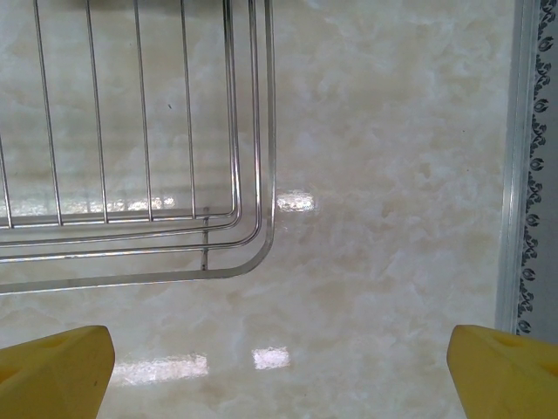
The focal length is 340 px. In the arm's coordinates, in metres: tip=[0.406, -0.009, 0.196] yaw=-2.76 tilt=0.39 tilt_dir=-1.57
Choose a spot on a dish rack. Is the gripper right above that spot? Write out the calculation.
Dish rack: pixel (138, 163)
Spot straight below the gripper: (244, 237)
Gap right in the image ≈ -0.079 m
Gap up in the image ≈ 0.059 m
Image right, in the arm's axes = (cos(yaw), sin(yaw)) = (cos(-2.76), sin(-2.76)) = (-0.928, -0.372)
Image up, in the arm's axes = (-sin(yaw), cos(yaw)) = (0.372, -0.928)
Move = gap right * image right + gap up * image up = -0.079 * (-0.928, -0.372) + 0.059 * (0.372, -0.928) = (0.095, -0.025) m
Goal = tip + move = (0.406, -0.009) + (0.095, -0.025) = (0.501, -0.034) m
Distance to move = sqrt(0.095^2 + (-0.025)^2) = 0.098 m
Lined up (within 0.02 m)? 0.098 >= 0.02, so no
